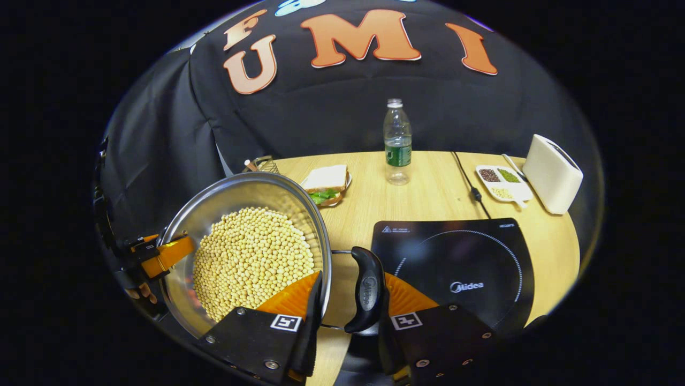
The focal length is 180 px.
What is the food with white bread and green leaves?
A sandwich

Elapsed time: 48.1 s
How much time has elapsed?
48.1 s

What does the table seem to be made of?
It seems to be made of light-coloured wood.

If you measured from the camera, how much farther would the surface at 310,176 be than the surface at 241,215? In inches, please. A rough figure will do.
9 inches

Give the depth of the surface at 410,79 relative to the camera. In inches, please. A rough figure will do.
16 inches

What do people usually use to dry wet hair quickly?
A hair dryer

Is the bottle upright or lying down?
Upright

camera to the flat black induction cooktop located at 460,268 distance pls
In inches, please. A rough figure will do.
7 inches

I need to know which is nearer the camera, the surface at 323,80 or the surface at 218,194.
the surface at 218,194

